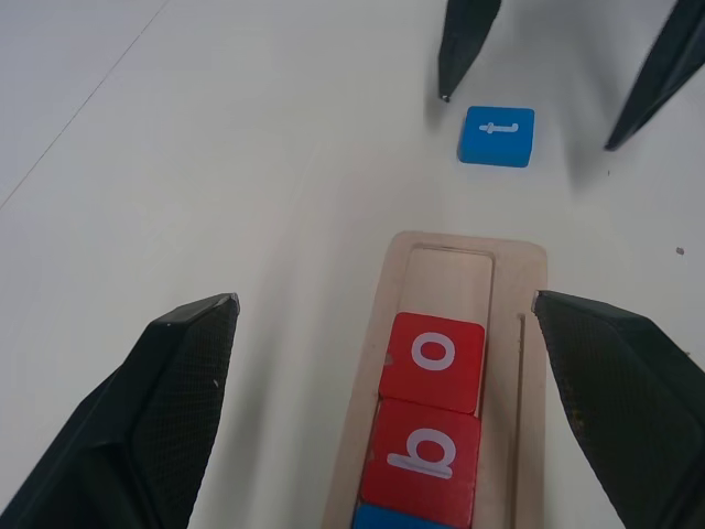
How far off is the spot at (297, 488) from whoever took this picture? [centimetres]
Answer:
14.5
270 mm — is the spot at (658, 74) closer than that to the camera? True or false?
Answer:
True.
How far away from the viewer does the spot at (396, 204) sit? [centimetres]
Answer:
20.5
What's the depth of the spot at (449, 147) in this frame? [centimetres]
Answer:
22.0
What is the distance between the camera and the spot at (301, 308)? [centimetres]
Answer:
18.3
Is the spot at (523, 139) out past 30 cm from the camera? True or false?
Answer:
False.
